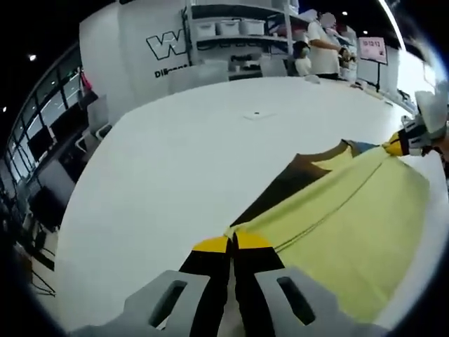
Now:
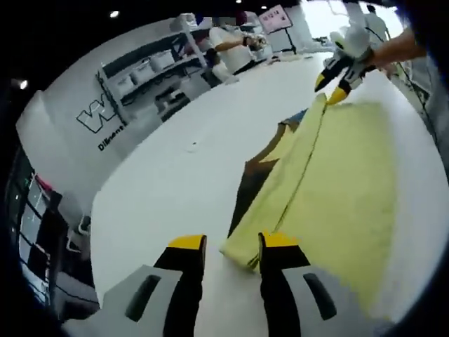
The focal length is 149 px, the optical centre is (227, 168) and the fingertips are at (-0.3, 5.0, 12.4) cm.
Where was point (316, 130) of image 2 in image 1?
[372, 169]
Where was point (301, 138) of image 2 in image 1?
[356, 168]
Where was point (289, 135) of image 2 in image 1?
[348, 156]
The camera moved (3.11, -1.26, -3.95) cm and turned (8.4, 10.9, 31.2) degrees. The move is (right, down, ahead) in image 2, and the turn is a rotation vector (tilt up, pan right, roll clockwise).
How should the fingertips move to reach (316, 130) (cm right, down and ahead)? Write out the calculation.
Match in image 1: (372, 169)
Lens distortion: too large to triangulate
Depth: about 21.8 cm
Right of the camera: about 15.1 cm
Down from the camera: about -6.5 cm
From the fingertips = (right, down, depth) - fingertips = (15.1, -6.5, 21.8) - (-0.3, 5.0, 12.4) = (15.4, -11.5, 9.4) cm
Would closing now pinch that exact spot? no
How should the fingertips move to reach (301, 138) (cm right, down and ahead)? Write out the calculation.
Match in image 1: (356, 168)
Lens distortion: too large to triangulate
Depth: about 21.9 cm
Right of the camera: about 12.0 cm
Down from the camera: about -4.8 cm
From the fingertips = (right, down, depth) - fingertips = (12.0, -4.8, 21.9) - (-0.3, 5.0, 12.4) = (12.3, -9.8, 9.5) cm
Would closing now pinch that exact spot? no
